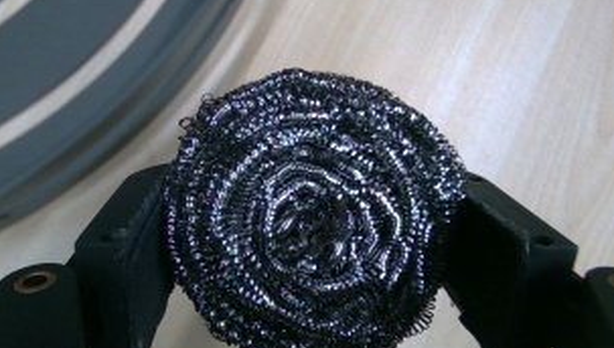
Which of the steel scourer at [317, 219] and the rack at [17, 55] is the camera farther from? Reply in plain English.
Given the steel scourer at [317, 219] and the rack at [17, 55], the farther one from the lens is the rack.
whether pixel [430, 1] is farther from the viewer than pixel [418, 156]
Yes.
Tell me how far into the scene pixel [286, 85] sits, measured from the camera. I need it in centimetres. Reply in plain English.
The camera is separated from pixel [286, 85] by 8.0 cm.
